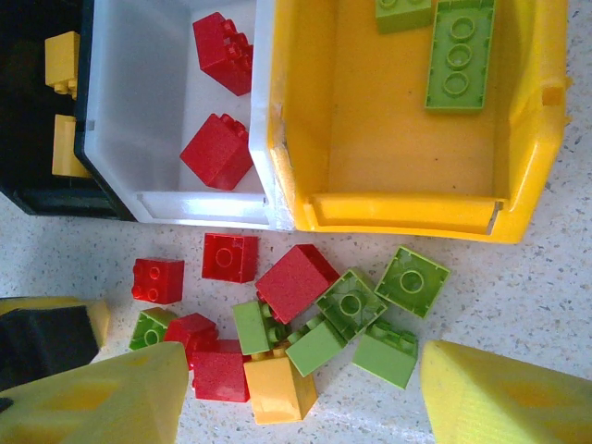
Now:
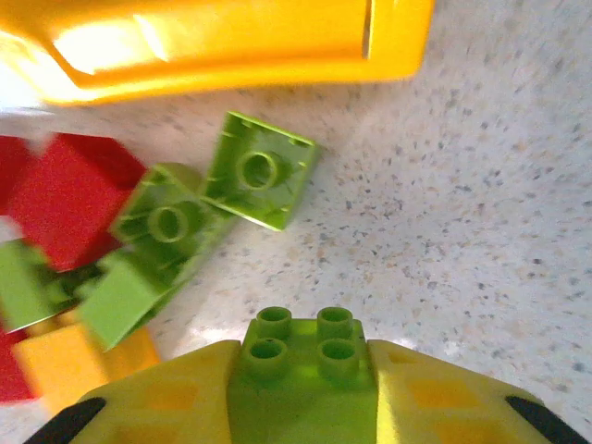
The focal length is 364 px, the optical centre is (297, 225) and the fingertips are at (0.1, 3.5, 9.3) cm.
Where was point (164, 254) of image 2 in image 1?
[341, 322]
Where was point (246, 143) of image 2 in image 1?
[407, 265]
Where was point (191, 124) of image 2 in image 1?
[364, 242]
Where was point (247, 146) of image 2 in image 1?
[408, 267]
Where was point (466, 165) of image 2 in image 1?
[547, 293]
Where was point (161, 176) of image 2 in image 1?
[349, 276]
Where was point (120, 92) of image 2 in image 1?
[340, 229]
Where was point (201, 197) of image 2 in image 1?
[374, 292]
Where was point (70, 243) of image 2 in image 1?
[290, 307]
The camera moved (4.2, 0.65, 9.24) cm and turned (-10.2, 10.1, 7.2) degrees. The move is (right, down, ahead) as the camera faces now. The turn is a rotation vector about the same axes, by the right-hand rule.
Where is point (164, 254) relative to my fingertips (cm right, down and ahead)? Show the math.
Match in image 1: (341, 322)
Lens distortion: small
Without the rotation = (341, 322) rotated by (10.2, -10.1, -7.2) degrees = (284, 253)
Shift in x = 284 - 164 = 120 px
Pixels from centre = 284 - 297 = -13 px
Depth = (focal length · move right - pixels from centre · move ahead) / shift = (364 · 4.2 - (-13) · 9.24) / 120 = (1528.8 - (-120.12)) / 120 = 1648.92 / 120 = 13.7 cm
Right of the camera = (x - centre x) · depth / focal length = (164 - 297) · 13.7 / 364 = -5.0 cm
Down from the camera = (y - centre y) · depth / focal length = (254 - 225) · 13.7 / 364 = 1.1 cm
From the fingertips = (right, down, depth) - fingertips = (-5.0, 1.1, 13.7) - (0.1, 3.5, 9.3) = (-5.1, -2.4, 4.4) cm
If I closed now, would that point be between the fingertips? no
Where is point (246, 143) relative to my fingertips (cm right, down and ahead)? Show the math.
Match in image 1: (407, 265)
Lens distortion: small
Without the rotation = (407, 265) rotated by (10.2, -10.1, -7.2) degrees = (340, 190)
Shift in x = 340 - 246 = 94 px
Pixels from centre = 340 - 297 = 43 px
Depth = (focal length · move right - pixels from centre · move ahead) / shift = (364 · 4.2 - 43 · 9.24) / 94 = (1528.8 - 397.32) / 94 = 1131.48 / 94 = 12.0 cm
Right of the camera = (x - centre x) · depth / focal length = (246 - 297) · 12.0 / 364 = -1.7 cm
Down from the camera = (y - centre y) · depth / focal length = (143 - 225) · 12.0 / 364 = -2.7 cm
From the fingertips = (right, down, depth) - fingertips = (-1.7, -2.7, 12.0) - (0.1, 3.5, 9.3) = (-1.8, -6.2, 2.7) cm
If I closed now, would that point be between the fingertips? no
